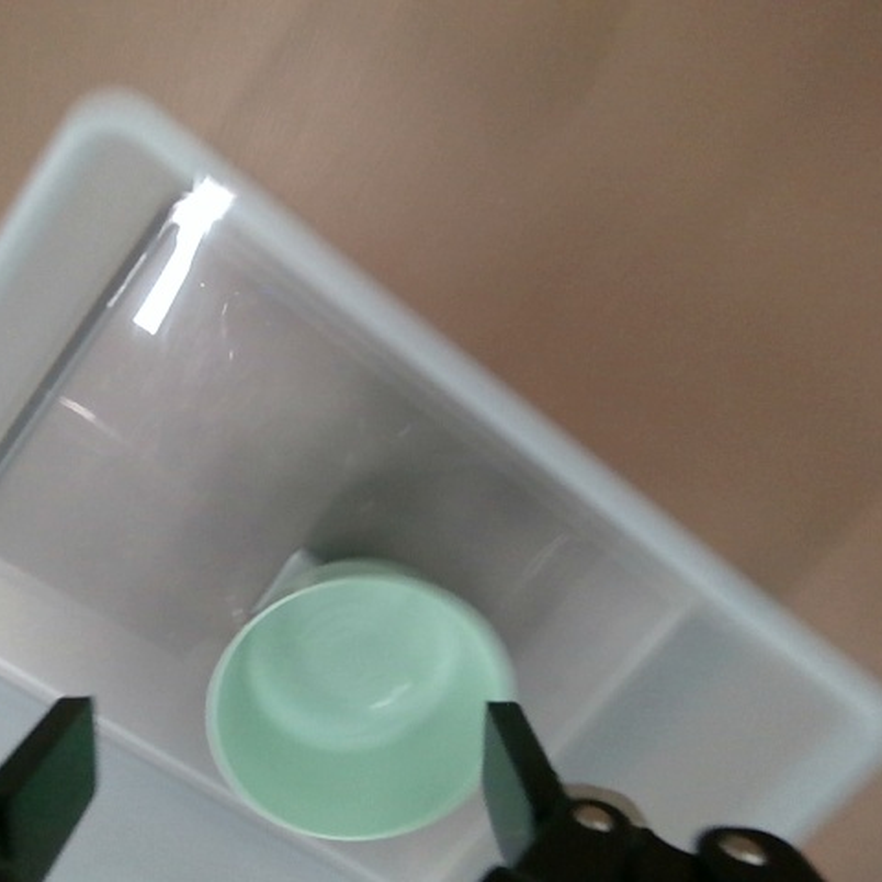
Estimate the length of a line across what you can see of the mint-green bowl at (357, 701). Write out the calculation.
Physical span ≈ 12.0 cm
Opposite edges: (303, 833), (410, 573)
Span in pixels = √((410 - 303)² + (833 - 573)²) = 281 px
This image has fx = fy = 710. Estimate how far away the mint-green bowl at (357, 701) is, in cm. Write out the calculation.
Distance = focal length × physical span / span in pixels = 710 × 12.0 / 281 = 30.3 cm
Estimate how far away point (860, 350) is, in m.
0.309
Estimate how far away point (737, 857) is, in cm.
9.5
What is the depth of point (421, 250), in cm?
28.6
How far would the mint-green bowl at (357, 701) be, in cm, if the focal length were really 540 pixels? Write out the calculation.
Distance = focal length × physical span / span in pixels = 540 × 12.0 / 281 = 23.1 cm
